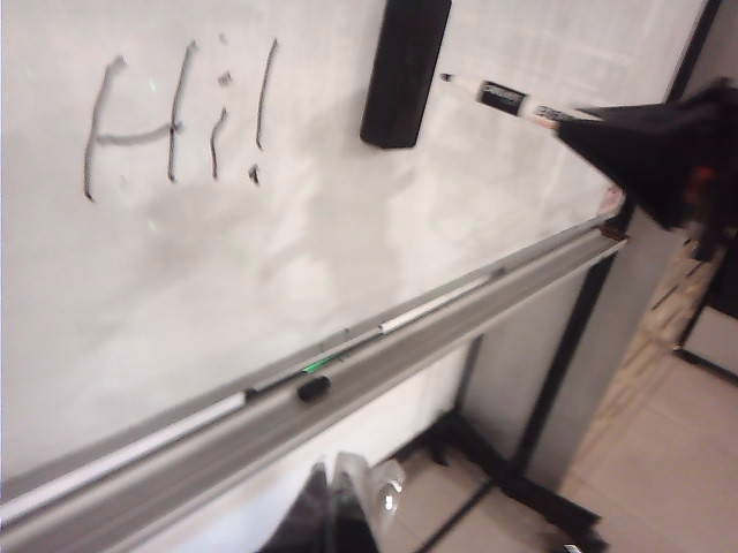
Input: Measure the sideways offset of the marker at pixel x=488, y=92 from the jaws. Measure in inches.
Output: Right 2.9 inches.
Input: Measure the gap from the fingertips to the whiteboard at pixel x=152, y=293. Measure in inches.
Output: ~12.4 inches.
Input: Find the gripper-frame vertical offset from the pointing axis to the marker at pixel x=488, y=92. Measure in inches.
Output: Up 0.9 inches.
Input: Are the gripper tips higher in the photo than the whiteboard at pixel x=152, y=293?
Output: No.
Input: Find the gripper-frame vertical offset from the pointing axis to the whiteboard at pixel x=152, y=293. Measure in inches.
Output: Down 4.3 inches.
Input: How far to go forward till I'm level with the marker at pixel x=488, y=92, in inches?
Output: ~10.7 inches.
